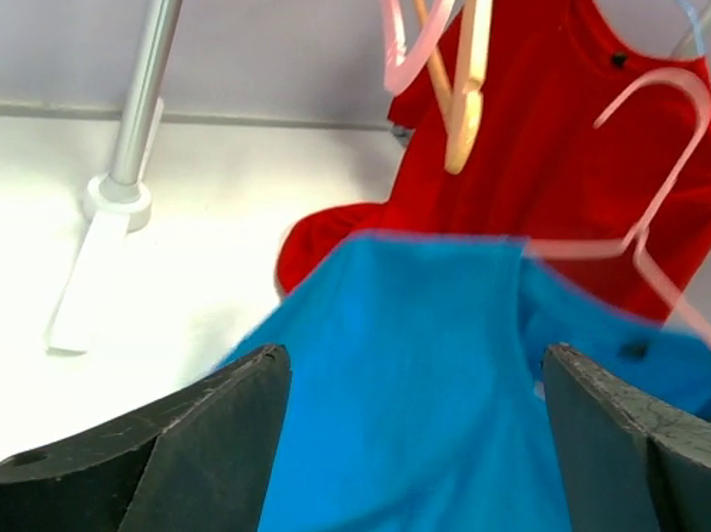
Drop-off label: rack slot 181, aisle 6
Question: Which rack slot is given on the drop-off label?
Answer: Slot 181

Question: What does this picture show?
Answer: A gripper's two dark jaws are near a blue garment, with a red garment, pink and wooden hangers, and a metal pole on a white base behind it.

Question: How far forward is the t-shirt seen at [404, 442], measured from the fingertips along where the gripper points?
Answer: ~8.6 cm

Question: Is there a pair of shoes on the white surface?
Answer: No, there are no shoes on the white surface.

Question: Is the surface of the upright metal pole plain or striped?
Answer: Plain and shiny

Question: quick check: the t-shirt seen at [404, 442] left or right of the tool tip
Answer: left

